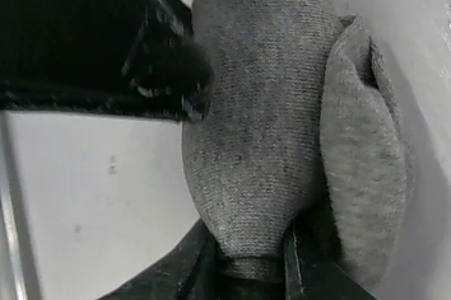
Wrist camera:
**how much to nudge the hand left or right for the grey sock at 268,27**
Right: 0.4 cm.

**What's the approach distance from the fingertips to the grey sock at 268,27?**
2.2 cm.

